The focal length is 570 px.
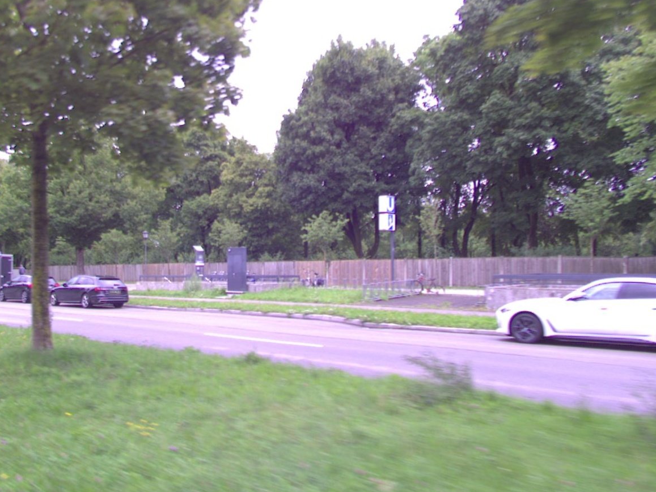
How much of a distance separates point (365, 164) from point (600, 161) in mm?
16156

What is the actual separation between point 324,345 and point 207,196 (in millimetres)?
44923

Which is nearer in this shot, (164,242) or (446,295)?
(446,295)

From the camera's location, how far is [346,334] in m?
13.9

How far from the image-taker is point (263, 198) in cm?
4670

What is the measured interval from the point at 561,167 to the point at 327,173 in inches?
606

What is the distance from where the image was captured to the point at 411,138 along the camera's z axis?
42.7m

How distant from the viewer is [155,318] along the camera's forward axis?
57.6 ft

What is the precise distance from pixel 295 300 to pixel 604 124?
61.6 ft

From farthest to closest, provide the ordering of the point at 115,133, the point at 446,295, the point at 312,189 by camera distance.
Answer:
the point at 312,189, the point at 446,295, the point at 115,133

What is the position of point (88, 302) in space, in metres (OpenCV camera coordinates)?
(-10.36, 2.38, 23.55)

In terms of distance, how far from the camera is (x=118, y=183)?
123 ft

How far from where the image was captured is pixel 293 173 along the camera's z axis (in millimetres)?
42976

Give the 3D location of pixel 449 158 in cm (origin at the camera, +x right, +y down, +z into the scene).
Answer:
(762, -534, 3666)

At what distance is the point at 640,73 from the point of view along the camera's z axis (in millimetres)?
3810

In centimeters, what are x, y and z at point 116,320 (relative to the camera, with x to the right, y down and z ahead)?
(-641, 219, 1657)

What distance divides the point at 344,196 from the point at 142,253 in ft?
91.9

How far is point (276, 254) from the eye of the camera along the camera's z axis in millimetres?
52555

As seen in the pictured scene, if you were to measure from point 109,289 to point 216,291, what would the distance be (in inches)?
222

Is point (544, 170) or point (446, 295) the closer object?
point (446, 295)

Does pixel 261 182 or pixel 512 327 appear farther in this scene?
pixel 261 182

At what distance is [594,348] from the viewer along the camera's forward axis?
11.9 metres

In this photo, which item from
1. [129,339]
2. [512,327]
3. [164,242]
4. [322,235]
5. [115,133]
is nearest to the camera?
[115,133]
